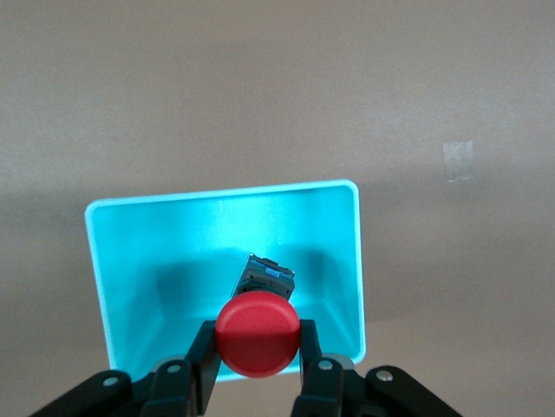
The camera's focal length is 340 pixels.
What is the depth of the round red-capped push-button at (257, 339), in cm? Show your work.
Actual size: about 3.9 cm
Edges: (257, 291), (257, 377)
Size in pixels = 377 - 291 = 86 px
Depth = focal length * actual size / size in pixels = 340 * 3.9 / 86 = 15.4 cm
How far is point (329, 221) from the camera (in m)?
0.23
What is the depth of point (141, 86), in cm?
23.5
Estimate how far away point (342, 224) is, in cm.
20.7
